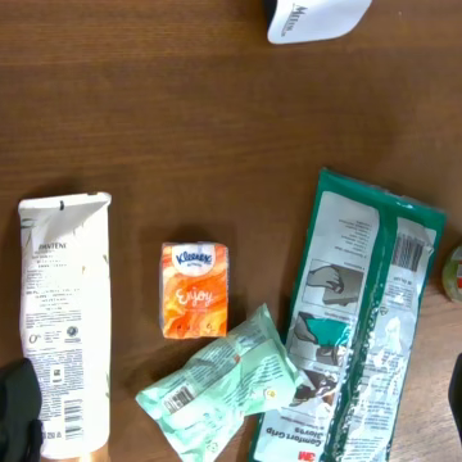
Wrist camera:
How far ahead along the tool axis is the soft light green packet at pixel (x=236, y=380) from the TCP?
17.4cm
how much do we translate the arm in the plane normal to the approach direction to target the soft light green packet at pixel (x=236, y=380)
0.8cm left, 17.9cm down
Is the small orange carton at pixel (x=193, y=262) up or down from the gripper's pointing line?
down
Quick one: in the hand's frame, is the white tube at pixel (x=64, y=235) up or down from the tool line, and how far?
6.4cm down
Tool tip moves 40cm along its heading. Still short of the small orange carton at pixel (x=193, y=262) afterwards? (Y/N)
N
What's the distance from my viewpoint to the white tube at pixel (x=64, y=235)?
30.5cm
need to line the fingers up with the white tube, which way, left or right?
left
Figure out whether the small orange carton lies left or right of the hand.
left
